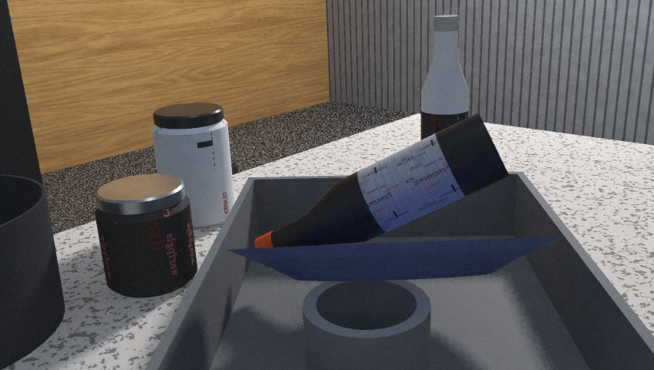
Q: The point at (581, 358): how much farther than the plate at (395, 259) in inches? Roughly is fine. Leave out the unit.
A: 4
Q: The bottle at (398, 189): how much farther than the point at (506, 258) in inches? Roughly is fine. Leave out the unit.
A: 5
Q: The point at (258, 270): how much farther than the point at (326, 231) in inches? Roughly is fine. Leave out the unit.
A: 3
Q: The point at (99, 263): how much farther than the point at (280, 319) in inches? Roughly is fine. Leave out the unit.
A: 5
Q: What's the depth to the jar at (146, 235) in inches? Roughly is fine. Leave out the unit.
A: 23
